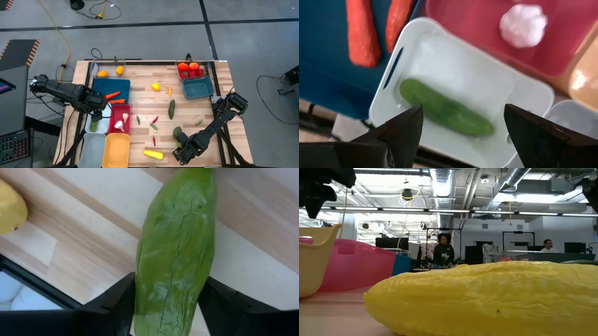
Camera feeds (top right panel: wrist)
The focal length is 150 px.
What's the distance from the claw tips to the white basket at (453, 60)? 143 millimeters
